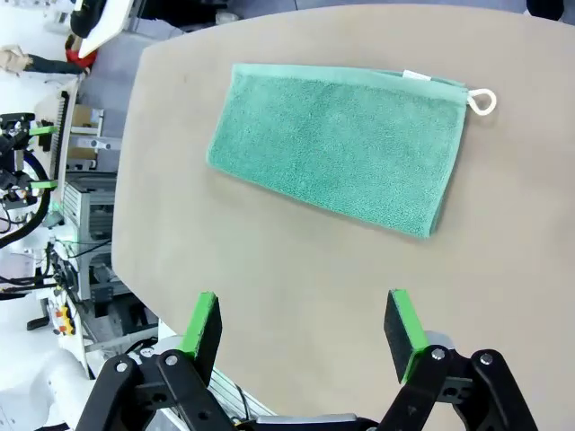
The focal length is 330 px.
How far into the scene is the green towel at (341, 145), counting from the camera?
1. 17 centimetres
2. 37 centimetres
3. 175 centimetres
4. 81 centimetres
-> 2
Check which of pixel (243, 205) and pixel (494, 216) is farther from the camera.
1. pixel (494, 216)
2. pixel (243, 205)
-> 2
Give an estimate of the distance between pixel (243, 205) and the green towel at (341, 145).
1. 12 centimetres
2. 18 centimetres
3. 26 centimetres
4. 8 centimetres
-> 2
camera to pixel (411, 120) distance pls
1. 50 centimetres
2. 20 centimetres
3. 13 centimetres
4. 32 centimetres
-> 4
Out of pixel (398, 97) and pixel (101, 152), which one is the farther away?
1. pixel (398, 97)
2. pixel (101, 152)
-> 2
